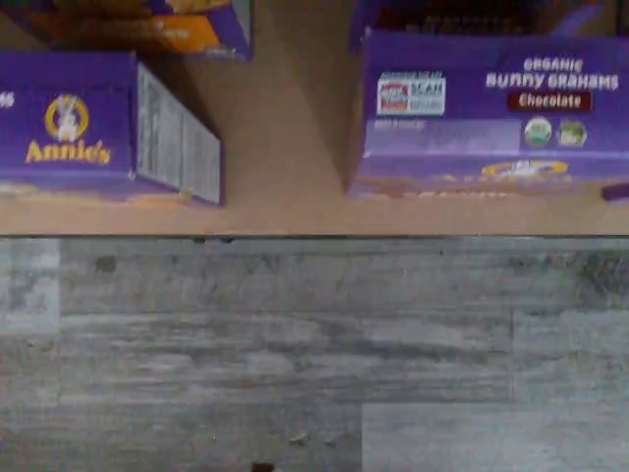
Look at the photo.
### Tell me the distance from the camera to the point at (491, 254). (in inches) No need to be exact.
About 19 inches

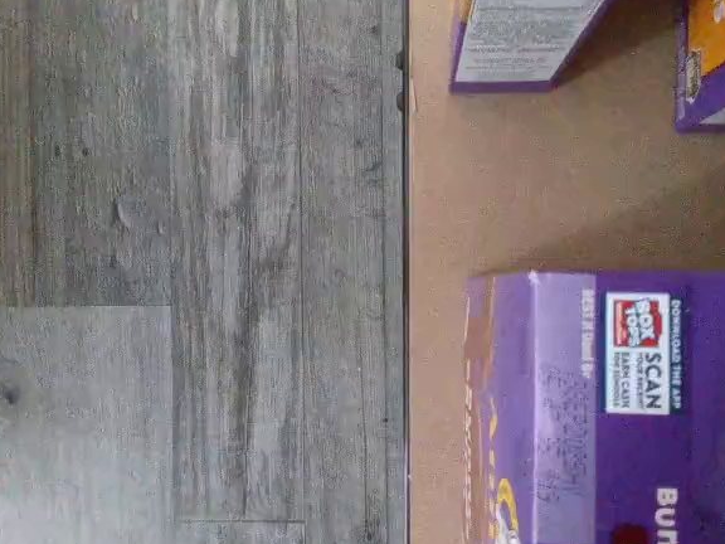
### Tell me the distance from the camera to the point at (643, 226). (in inches) No need to be exact.
About 14 inches

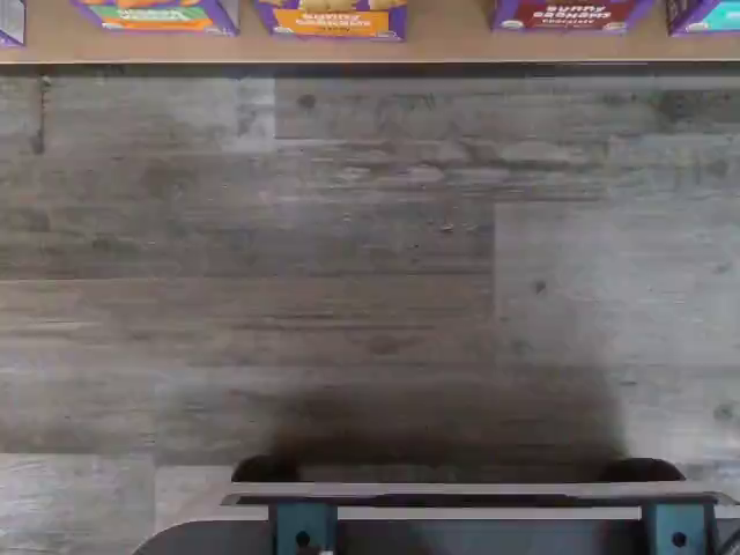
### Tell me the distance from the camera to the point at (8, 466). (in inches) No need to be exact.
About 32 inches

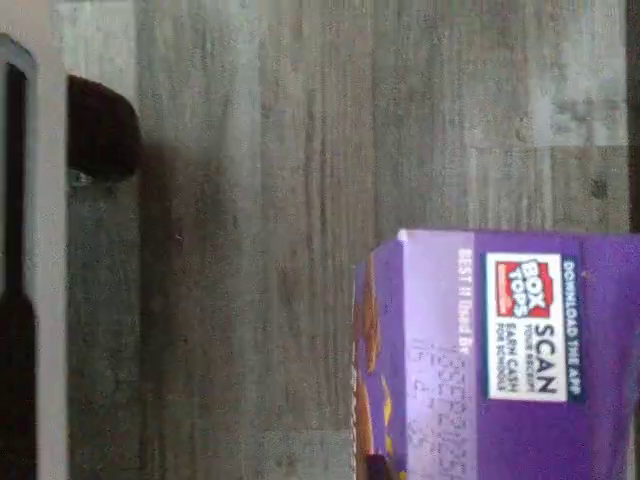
### Tell me the distance from the camera to the point at (23, 135). (in inches) No need to be exact.
About 11 inches

